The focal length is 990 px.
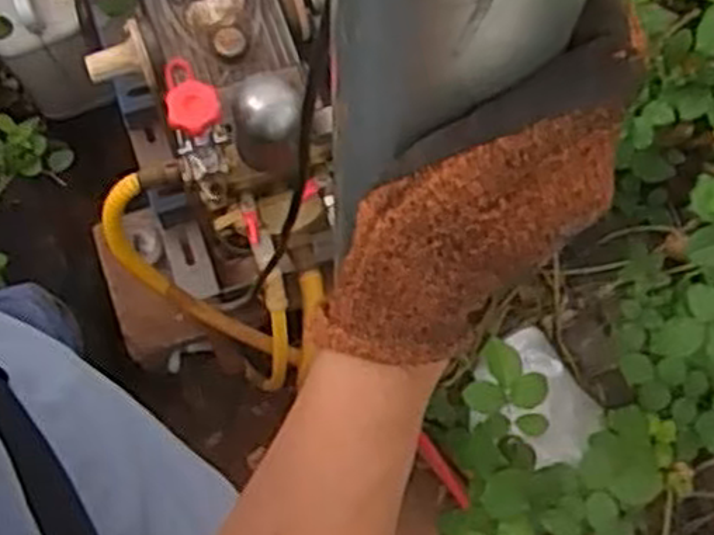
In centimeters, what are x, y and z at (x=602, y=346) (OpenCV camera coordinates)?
(31.3, 10.0, 127.5)

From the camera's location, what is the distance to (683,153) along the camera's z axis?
3.941ft

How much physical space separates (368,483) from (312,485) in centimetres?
1.9

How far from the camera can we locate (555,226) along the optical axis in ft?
1.054

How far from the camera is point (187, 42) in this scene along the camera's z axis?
1064 mm

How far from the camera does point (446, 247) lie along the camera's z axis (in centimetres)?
31.7

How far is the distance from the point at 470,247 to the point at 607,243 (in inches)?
39.47

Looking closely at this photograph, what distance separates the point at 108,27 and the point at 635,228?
732 millimetres

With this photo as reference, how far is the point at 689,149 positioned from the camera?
1.199m

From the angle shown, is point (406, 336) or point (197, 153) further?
point (197, 153)

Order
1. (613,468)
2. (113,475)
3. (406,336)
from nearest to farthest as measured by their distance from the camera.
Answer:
(406,336) → (113,475) → (613,468)

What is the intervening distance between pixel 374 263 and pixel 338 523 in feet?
0.290

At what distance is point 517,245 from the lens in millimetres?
320

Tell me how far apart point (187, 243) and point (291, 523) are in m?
0.949

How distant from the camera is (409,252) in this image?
1.059 feet

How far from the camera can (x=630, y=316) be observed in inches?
46.16

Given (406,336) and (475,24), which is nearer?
(475,24)

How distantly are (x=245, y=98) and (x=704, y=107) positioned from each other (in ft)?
1.738

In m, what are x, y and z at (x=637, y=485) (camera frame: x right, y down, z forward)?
(0.276, 0.215, 0.985)

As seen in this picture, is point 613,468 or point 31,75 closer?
point 613,468

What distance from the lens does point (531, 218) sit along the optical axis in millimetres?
312

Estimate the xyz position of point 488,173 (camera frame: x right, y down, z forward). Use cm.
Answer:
(3.9, -2.8, 29.6)

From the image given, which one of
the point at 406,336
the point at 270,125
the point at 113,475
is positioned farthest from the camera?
the point at 270,125
